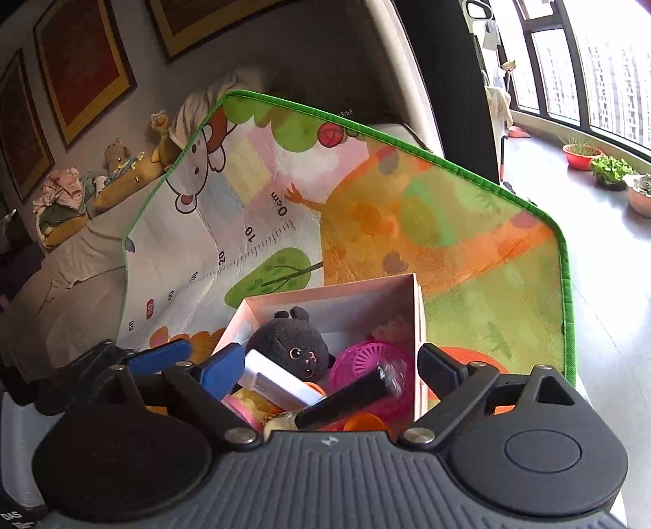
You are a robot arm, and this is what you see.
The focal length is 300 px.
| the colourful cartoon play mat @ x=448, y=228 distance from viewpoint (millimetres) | 375 |
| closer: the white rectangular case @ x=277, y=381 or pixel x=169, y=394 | pixel x=169, y=394 |
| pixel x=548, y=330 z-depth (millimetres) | 236 |
